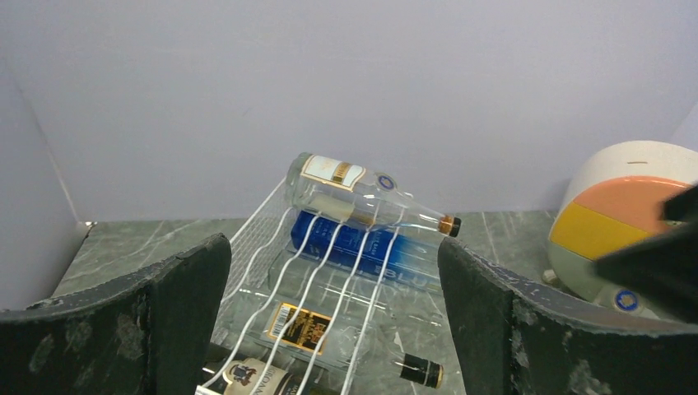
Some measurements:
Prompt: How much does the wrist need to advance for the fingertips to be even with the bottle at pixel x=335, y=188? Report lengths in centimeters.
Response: 25.7

